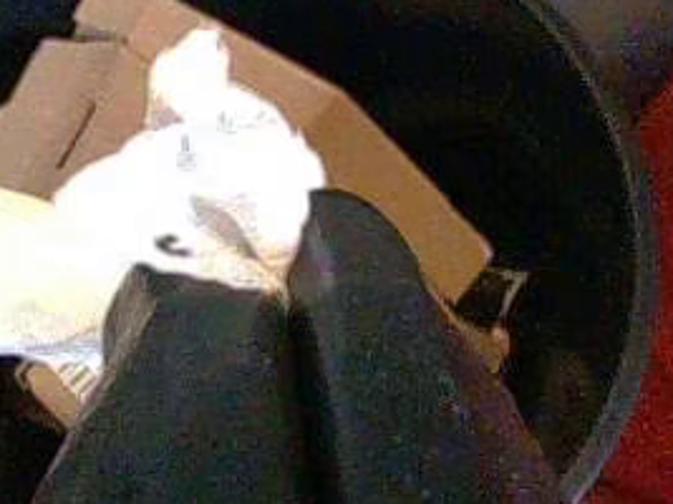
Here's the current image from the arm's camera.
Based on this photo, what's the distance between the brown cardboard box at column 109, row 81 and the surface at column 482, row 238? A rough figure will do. About 19 cm.
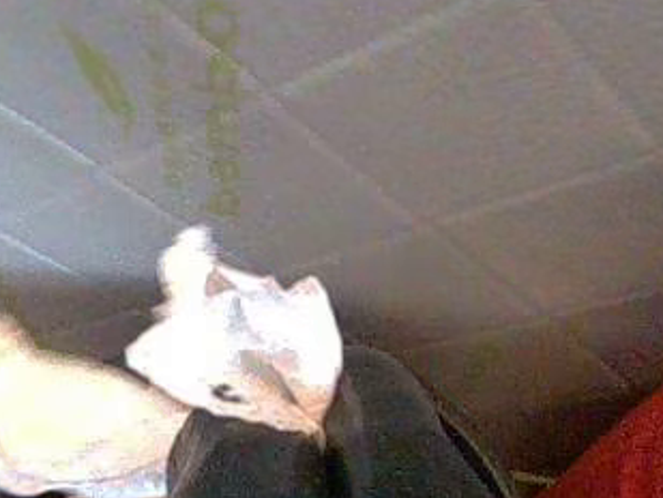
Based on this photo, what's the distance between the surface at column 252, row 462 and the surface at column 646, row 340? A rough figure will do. About 48 cm.
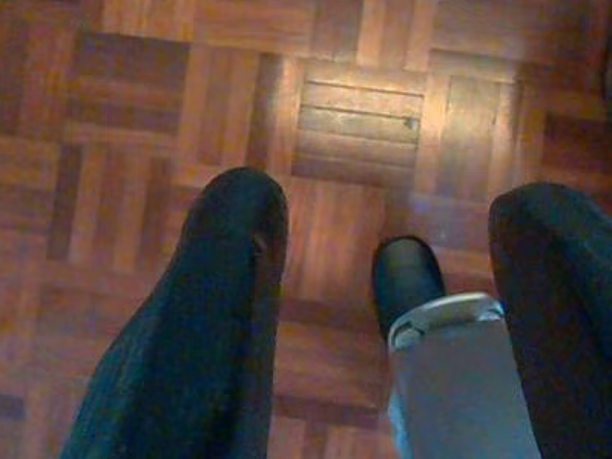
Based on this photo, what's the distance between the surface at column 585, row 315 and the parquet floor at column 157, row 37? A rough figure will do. About 65 cm.
